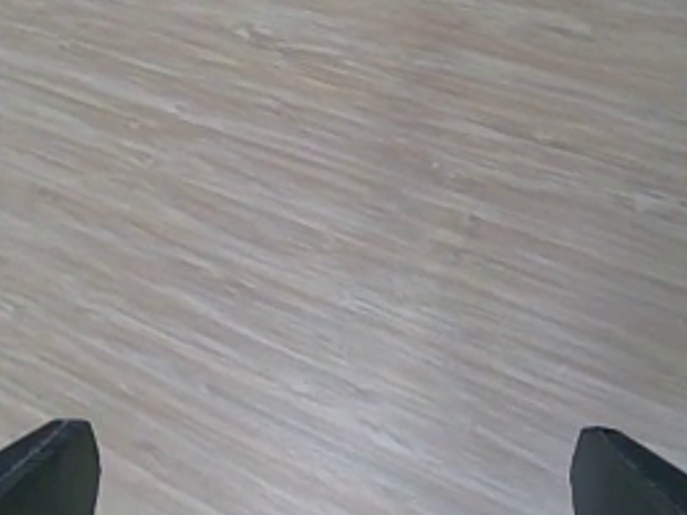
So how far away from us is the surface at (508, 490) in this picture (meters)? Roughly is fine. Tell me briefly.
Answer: Maybe 0.33 m.
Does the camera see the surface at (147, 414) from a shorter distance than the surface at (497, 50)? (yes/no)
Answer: no
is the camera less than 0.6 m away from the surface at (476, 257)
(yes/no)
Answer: yes
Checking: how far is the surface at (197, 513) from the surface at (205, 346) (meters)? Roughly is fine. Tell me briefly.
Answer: I get 0.06 m.
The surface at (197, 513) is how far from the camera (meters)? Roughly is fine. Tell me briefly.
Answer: About 0.39 m from the camera.
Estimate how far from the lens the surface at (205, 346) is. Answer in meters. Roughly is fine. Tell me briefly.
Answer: Its depth is about 0.39 m.
